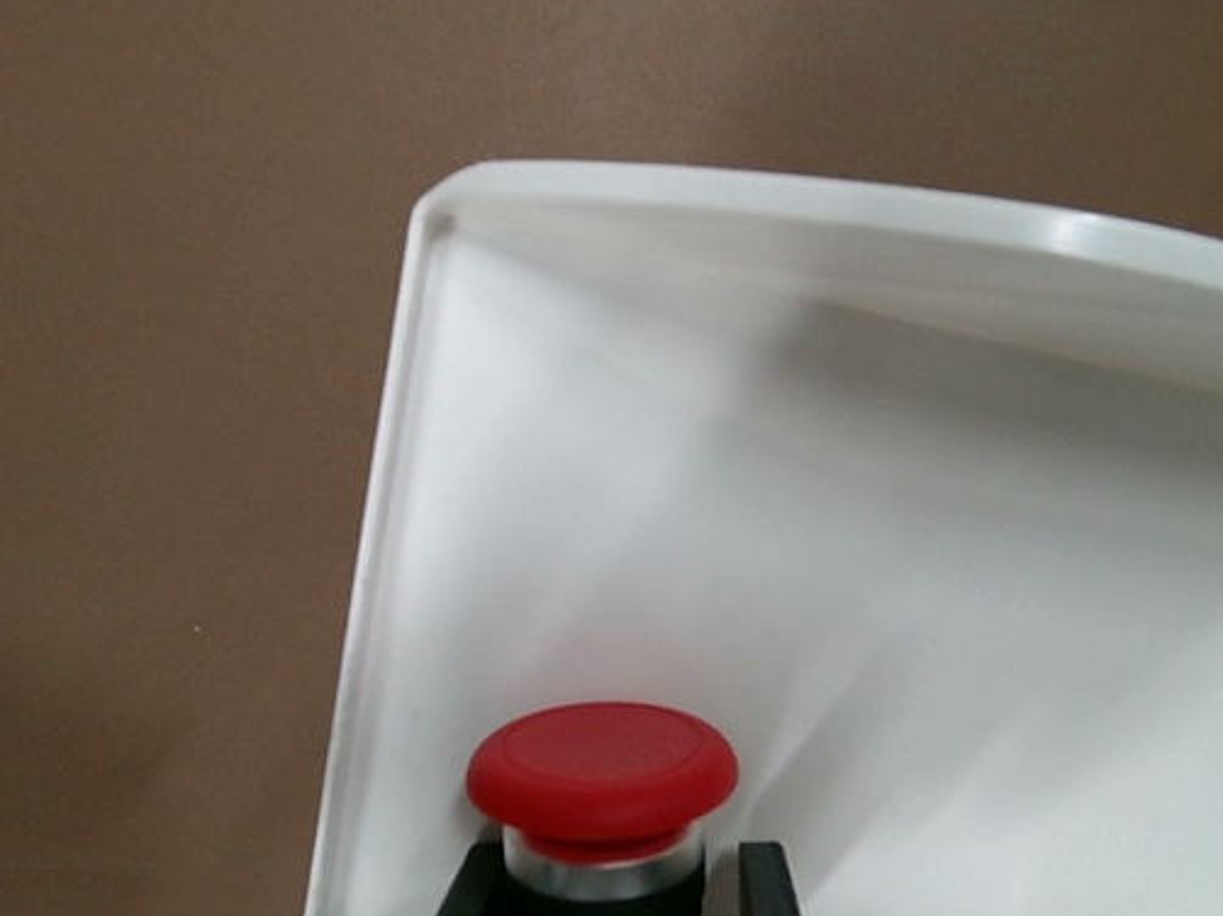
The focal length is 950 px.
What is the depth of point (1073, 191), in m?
0.30
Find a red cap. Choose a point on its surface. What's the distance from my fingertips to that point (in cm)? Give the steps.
Where the fingertips would meet: pixel (625, 890), depth ≈ 16.4 cm
Red cap: pixel (598, 780), depth ≈ 12.6 cm
Forward = object depth - fingertip depth = 12.6 - 16.4 = -3.8 cm
Right of the fingertips ≈ -0.1 cm
Down from the fingertips ≈ -2.9 cm
Total distance = sqrt(forward^2 + right^2 + down^2) = sqrt((-3.8)^2 + (-0.1)^2 + (-2.9)^2) = 4.8 cm
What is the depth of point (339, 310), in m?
0.28
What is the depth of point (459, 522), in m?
0.14
